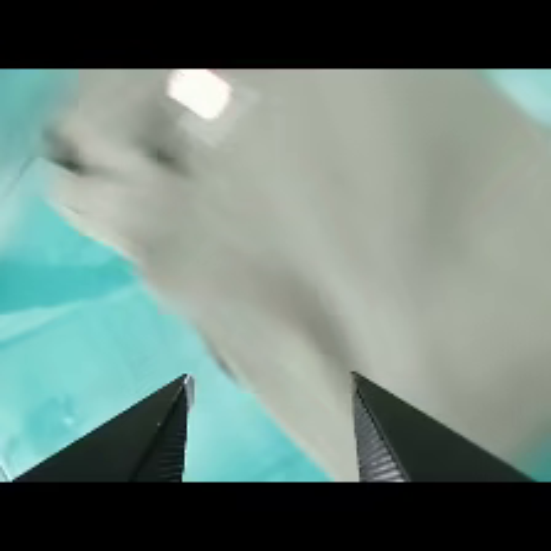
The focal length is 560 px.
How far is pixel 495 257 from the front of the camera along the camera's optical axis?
0.905 feet

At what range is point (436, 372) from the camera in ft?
0.96

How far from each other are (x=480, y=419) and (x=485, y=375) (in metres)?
0.02

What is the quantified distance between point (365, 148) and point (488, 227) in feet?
0.25

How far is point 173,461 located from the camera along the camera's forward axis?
0.493 feet

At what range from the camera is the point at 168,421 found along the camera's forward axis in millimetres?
139

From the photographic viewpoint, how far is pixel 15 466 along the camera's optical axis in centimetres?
47.9

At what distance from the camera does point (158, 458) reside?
0.443 ft

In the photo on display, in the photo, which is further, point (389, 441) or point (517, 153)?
point (517, 153)

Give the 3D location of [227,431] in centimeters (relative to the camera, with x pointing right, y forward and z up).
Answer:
(-0.8, 36.7, -8.2)

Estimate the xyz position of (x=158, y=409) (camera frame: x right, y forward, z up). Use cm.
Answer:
(-2.0, 13.8, -2.5)

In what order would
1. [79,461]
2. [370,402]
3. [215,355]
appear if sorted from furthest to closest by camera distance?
[215,355], [370,402], [79,461]

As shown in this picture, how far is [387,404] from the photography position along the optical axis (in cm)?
14.6

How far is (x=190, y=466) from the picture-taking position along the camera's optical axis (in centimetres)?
38.5

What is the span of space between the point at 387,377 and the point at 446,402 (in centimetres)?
3.2

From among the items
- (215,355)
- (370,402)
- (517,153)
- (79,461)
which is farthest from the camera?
(215,355)

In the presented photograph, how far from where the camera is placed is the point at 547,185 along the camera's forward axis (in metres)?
0.26

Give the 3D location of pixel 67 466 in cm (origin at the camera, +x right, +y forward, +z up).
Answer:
(-3.3, 10.7, -3.0)

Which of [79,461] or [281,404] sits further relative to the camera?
[281,404]

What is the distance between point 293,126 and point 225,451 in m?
0.21

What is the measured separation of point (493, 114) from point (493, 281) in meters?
0.08

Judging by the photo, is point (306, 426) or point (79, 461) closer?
point (79, 461)
